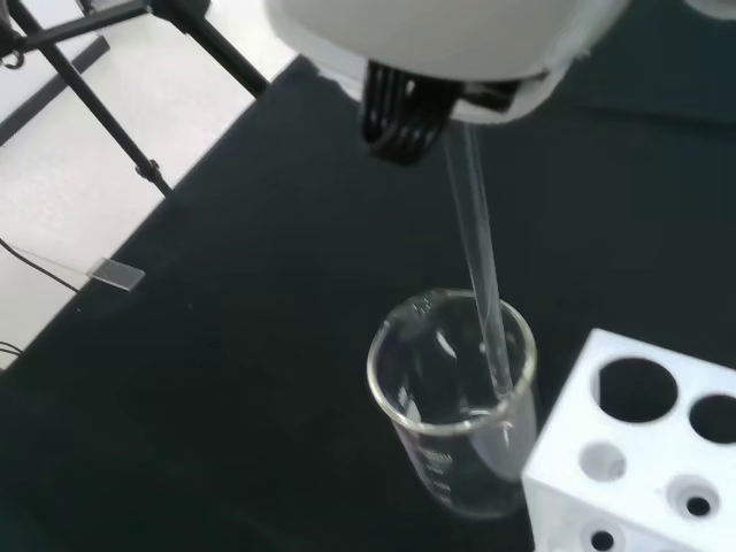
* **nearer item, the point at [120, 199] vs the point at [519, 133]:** The point at [519, 133].
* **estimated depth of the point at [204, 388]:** 429 millimetres.
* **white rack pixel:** [645, 461]
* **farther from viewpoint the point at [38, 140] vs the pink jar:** Not in this picture.
